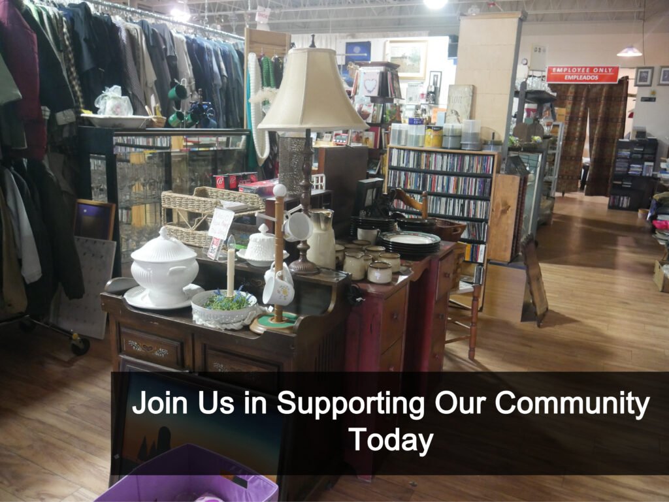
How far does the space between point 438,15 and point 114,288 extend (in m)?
13.6

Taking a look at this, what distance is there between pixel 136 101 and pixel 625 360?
163 inches

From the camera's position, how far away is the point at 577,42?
13.2 metres

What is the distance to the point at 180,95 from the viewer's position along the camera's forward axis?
13.9 feet

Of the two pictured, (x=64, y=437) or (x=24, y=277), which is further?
(x=24, y=277)

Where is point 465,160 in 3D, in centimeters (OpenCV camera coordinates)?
(118, -81, 495)

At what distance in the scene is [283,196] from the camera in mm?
1869

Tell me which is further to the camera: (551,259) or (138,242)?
(551,259)

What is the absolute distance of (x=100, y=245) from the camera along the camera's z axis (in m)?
3.62

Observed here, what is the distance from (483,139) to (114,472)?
3979 millimetres

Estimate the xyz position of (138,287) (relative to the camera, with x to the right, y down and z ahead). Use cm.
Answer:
(-80, 15, 223)

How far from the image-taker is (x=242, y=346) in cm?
190

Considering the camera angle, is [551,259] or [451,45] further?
[451,45]

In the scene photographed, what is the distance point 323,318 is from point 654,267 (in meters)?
5.69

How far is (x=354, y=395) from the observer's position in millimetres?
2287

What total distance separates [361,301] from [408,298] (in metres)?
0.67

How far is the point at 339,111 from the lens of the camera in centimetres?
208

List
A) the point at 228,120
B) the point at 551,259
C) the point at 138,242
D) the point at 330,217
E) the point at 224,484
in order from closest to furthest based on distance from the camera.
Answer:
the point at 224,484 < the point at 330,217 < the point at 138,242 < the point at 228,120 < the point at 551,259

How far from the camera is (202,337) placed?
6.41 ft

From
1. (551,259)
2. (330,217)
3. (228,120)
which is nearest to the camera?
(330,217)

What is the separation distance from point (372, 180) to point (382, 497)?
5.22 feet

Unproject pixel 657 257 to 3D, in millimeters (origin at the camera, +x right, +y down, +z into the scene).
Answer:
(4036, 82, 6840)

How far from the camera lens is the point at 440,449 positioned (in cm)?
268
